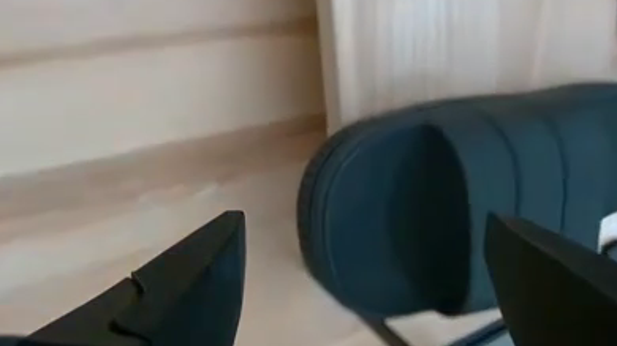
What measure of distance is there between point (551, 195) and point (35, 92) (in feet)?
0.684

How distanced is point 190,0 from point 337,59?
0.067m

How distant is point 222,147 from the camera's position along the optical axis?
9.37 inches

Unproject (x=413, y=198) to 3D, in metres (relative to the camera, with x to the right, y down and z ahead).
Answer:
(0.042, 0.010, 0.205)

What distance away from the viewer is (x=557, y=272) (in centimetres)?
8.0

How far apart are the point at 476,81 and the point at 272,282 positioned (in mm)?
146

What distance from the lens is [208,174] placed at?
23.8 cm

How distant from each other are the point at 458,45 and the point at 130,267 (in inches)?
7.03

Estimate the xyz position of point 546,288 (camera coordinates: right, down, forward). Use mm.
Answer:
(39, 19, 83)

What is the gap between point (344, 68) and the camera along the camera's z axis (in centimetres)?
20.6

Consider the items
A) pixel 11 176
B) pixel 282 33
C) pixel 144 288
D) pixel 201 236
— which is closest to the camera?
pixel 144 288

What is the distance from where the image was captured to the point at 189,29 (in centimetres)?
21.5

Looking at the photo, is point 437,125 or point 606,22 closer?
point 437,125

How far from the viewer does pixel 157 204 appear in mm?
228

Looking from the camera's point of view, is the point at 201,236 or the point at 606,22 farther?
the point at 606,22

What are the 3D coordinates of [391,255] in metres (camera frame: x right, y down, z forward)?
(0.033, 0.033, 0.208)

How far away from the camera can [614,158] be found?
0.258 m

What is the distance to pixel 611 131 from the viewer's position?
9.89 inches

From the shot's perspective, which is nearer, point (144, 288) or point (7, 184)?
point (144, 288)

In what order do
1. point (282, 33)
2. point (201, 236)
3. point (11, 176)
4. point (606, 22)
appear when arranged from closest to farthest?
point (201, 236) < point (11, 176) < point (282, 33) < point (606, 22)

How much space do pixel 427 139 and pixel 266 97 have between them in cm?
8.2

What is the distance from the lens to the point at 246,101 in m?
0.237

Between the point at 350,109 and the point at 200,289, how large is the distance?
0.147 metres
